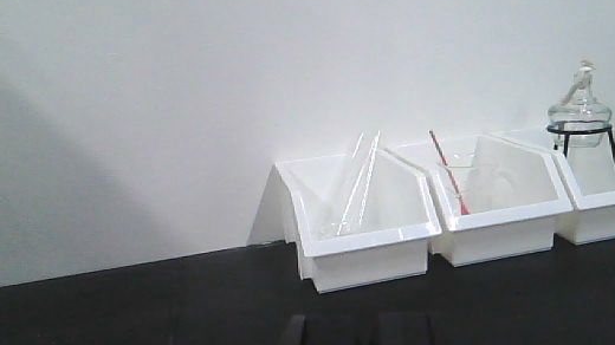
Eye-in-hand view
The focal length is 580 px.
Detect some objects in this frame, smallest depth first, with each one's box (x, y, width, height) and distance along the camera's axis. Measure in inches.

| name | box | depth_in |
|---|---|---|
| white plastic bin | [276, 151, 165, 142] | 27.7 |
| clear glass alcohol burner | [548, 60, 63, 87] | 29.1 |
| white plastic bin | [390, 136, 182, 130] | 29.6 |

